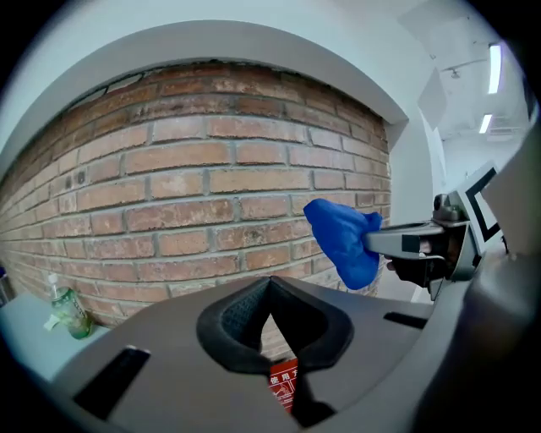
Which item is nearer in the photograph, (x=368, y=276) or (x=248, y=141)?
(x=368, y=276)

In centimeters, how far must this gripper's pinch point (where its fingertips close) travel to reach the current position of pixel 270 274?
21.0

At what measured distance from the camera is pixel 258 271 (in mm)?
286

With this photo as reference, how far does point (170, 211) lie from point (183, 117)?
0.641 ft

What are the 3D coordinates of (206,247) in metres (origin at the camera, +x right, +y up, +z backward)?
(-0.132, -0.067, -0.244)

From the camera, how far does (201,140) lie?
0.218 m

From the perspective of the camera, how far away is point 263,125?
25.5 centimetres

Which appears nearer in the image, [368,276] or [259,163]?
[368,276]

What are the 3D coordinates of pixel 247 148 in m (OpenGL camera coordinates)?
(-0.049, 0.140, -0.250)

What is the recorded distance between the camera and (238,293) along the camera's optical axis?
0.245 feet

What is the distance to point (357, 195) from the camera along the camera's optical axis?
1.243 feet

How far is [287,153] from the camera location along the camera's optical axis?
28.2 cm

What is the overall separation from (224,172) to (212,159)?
1.39 inches

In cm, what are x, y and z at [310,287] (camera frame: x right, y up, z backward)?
(2.9, -5.4, -8.4)

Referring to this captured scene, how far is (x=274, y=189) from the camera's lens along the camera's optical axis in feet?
0.916

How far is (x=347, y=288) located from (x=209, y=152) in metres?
0.618

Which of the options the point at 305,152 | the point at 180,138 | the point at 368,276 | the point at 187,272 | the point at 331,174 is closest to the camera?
the point at 368,276

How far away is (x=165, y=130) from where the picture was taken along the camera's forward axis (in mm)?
189

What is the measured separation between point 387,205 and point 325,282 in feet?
1.484

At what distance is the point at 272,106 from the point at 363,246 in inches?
13.49

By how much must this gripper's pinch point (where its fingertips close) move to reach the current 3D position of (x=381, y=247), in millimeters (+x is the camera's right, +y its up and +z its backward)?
(131, 12, -19)

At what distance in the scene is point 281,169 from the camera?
28.1 centimetres

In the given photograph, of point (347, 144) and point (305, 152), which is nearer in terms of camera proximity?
point (305, 152)

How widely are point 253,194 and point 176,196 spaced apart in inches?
6.11

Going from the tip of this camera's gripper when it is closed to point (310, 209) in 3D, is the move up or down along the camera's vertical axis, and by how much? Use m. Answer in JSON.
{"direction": "up", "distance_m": 0.062}

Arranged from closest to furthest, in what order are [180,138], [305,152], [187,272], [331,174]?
[180,138], [187,272], [305,152], [331,174]

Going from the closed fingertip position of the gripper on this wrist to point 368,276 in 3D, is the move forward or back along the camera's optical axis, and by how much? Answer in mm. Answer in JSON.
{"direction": "forward", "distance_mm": 24}
